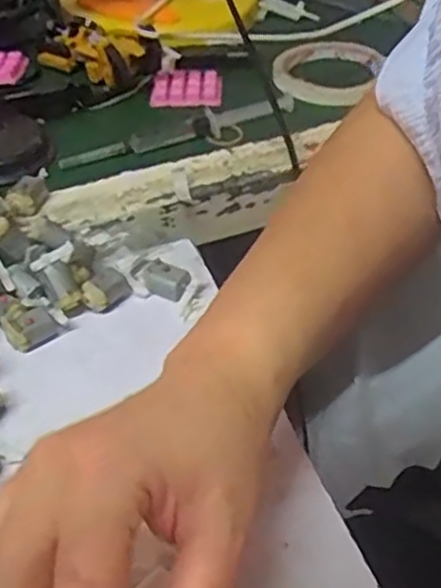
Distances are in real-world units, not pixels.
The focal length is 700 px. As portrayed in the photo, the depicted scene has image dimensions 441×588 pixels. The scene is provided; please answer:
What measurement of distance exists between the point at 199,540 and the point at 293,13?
2.089 feet

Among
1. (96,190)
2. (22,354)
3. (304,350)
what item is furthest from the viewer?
(96,190)

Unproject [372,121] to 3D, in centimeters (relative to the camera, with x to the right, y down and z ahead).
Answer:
(7.7, -8.6, 37.0)

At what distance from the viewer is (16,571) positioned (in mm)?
205

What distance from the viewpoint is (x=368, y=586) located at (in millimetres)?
305

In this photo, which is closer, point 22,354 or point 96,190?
point 22,354

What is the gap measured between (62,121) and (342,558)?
432 mm

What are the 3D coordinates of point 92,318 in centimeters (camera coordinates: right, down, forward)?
(-7.9, 1.7, 43.4)

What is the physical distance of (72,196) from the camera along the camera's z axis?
50.3 centimetres

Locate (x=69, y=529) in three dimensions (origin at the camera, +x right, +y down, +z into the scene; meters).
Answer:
(-0.045, 0.070, 0.199)

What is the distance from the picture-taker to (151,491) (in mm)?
212

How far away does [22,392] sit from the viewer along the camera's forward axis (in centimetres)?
39.7

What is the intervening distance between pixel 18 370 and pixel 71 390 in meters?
0.036

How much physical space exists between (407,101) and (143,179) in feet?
0.724

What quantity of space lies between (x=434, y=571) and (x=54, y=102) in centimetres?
47.6

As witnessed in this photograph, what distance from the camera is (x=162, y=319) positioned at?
0.435m

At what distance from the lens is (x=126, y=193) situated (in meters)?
0.505

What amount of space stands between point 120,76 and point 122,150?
0.334 feet

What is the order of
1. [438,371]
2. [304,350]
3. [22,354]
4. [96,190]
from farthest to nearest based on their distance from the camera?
[438,371] > [96,190] > [22,354] > [304,350]

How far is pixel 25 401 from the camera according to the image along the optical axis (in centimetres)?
39.2

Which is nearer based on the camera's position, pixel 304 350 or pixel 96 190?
pixel 304 350

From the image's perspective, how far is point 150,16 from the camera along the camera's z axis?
0.682m
